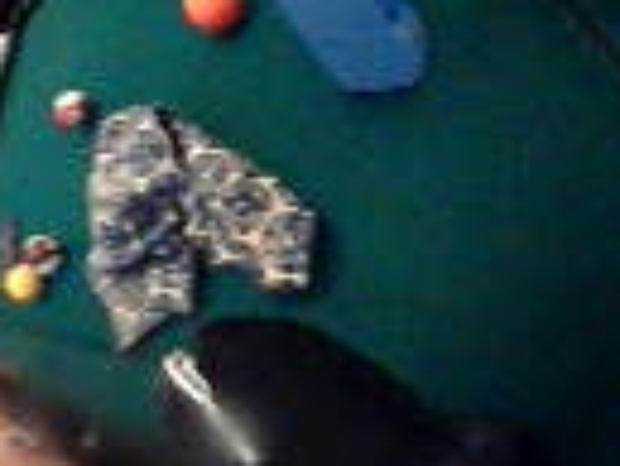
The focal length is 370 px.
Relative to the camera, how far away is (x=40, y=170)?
1.819 ft

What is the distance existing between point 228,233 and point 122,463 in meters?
0.214

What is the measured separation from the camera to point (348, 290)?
24.4 cm

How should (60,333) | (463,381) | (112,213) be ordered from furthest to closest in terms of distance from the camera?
(60,333)
(112,213)
(463,381)

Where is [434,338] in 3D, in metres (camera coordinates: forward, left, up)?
(0.213, -0.072, -0.056)

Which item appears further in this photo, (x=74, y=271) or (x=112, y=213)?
(x=74, y=271)

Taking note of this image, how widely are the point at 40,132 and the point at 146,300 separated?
21.85 inches

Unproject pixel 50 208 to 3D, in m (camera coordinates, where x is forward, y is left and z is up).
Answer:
(0.494, 0.403, 0.048)

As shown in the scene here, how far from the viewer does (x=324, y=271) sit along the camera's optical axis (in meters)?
0.255

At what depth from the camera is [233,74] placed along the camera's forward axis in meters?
0.340

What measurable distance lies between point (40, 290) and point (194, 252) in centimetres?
31.7

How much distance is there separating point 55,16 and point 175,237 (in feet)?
2.982

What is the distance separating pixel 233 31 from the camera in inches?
13.85

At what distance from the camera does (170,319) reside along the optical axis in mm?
311

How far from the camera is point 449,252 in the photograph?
8.74 inches

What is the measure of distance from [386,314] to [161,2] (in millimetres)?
486

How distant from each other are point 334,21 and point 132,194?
0.187m

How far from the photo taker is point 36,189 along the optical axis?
1.802ft

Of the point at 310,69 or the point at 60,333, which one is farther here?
the point at 60,333

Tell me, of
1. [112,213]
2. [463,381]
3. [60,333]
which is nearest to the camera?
[463,381]

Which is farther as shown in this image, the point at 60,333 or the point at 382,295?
the point at 60,333

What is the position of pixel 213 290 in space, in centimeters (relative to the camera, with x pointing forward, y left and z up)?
(29.3, 7.5, -4.6)

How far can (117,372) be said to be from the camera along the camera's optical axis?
0.269 meters
